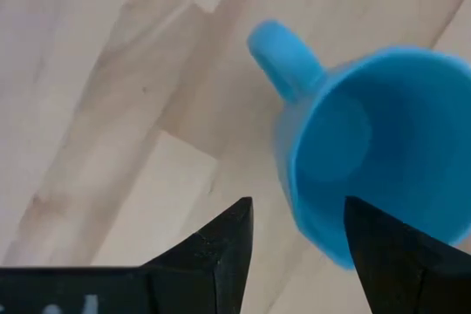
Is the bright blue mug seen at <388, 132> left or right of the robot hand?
Right, judging by the image.
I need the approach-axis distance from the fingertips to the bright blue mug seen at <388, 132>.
I'd say 7.4 centimeters.
